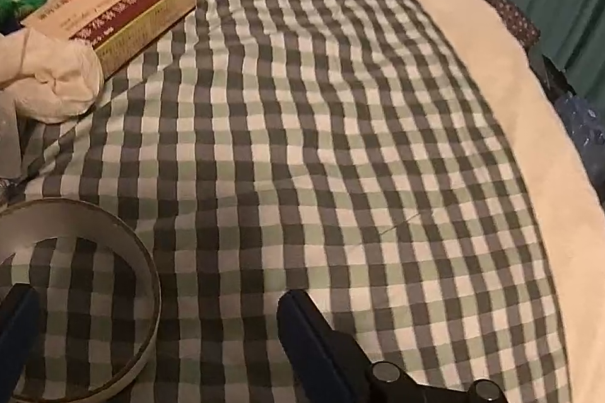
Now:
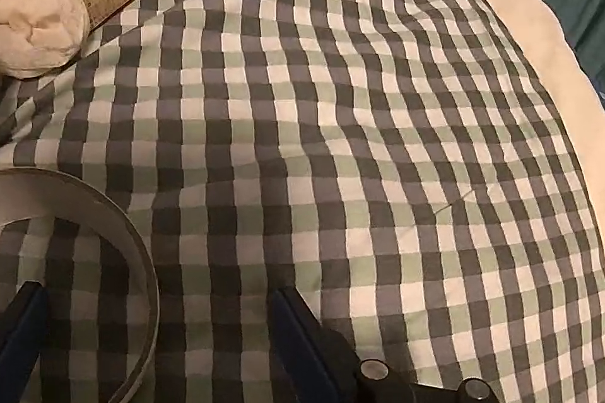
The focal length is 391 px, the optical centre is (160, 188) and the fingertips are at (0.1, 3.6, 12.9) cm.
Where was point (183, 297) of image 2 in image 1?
[178, 298]
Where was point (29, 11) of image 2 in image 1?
[53, 67]
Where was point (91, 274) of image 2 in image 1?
[106, 281]
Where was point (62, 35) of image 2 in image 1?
[82, 87]
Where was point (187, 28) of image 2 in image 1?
[182, 84]
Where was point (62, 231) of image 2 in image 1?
[83, 247]
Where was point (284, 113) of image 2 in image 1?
[259, 155]
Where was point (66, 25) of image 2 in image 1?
[85, 80]
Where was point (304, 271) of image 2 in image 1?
[271, 276]
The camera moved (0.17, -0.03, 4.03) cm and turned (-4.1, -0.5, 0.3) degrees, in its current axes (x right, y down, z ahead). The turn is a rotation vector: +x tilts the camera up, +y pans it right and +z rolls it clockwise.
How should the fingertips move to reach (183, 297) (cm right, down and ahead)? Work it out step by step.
Match in image 1: (178, 298)
Lens distortion: too large to triangulate
Depth by eye ≈ 12.1 cm
Right of the camera = (x - centre x) × depth / focal length = (183 - 160) × 12.1 / 391 = 0.7 cm
Down from the camera = (y - centre y) × depth / focal length = (297 - 188) × 12.1 / 391 = 3.4 cm
From the fingertips = (right, down, depth) - fingertips = (0.7, 3.4, 12.1) - (0.1, 3.6, 12.9) = (0.6, -0.2, -0.8) cm
Between the fingers? yes
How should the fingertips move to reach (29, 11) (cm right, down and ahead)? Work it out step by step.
Match in image 1: (53, 67)
Lens distortion: too large to triangulate
Depth by eye ≈ 15.2 cm
Right of the camera ≈ -5.8 cm
Down from the camera ≈ -7.8 cm
From the fingertips = (right, down, depth) - fingertips = (-5.8, -7.8, 15.2) - (0.1, 3.6, 12.9) = (-5.9, -11.4, 2.3) cm
Between the fingers? no
